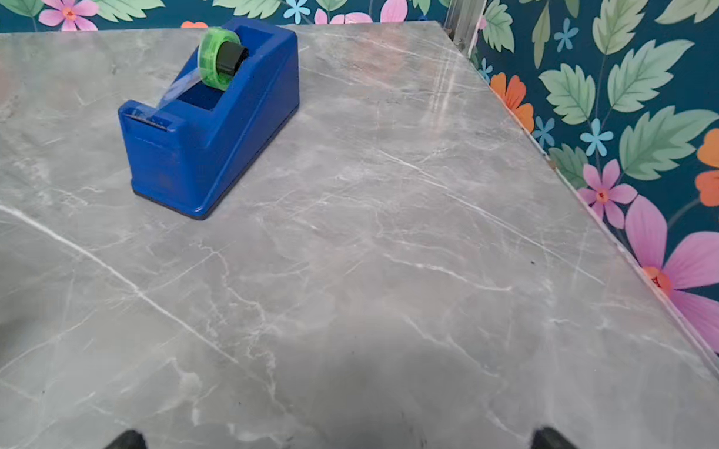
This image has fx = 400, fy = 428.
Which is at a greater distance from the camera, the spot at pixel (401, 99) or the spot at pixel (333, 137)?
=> the spot at pixel (401, 99)
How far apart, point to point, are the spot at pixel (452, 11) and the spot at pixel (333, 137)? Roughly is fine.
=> 28 cm
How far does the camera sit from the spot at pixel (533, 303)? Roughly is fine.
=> 26 cm
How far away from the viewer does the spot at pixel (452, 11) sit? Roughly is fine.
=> 50 cm
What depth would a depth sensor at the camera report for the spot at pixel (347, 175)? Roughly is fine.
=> 31 cm
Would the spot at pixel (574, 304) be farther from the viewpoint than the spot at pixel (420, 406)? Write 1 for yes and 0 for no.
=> 1
